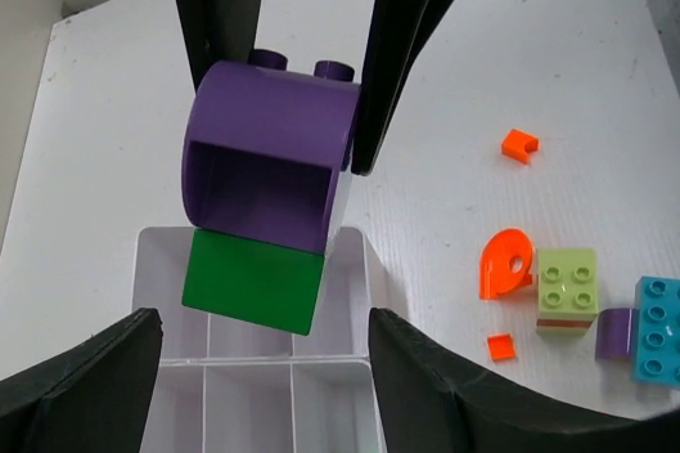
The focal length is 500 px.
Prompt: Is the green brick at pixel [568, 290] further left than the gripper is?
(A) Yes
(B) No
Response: (B) No

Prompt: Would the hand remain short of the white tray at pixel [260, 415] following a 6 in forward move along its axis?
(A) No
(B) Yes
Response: (A) No

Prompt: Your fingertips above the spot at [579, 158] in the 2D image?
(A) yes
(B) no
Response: (B) no

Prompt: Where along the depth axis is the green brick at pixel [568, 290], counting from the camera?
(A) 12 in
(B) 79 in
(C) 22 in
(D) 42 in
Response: (A) 12 in

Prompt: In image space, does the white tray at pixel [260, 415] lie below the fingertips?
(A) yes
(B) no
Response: (A) yes

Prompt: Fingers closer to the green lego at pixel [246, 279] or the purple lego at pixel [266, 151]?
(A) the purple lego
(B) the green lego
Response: (B) the green lego

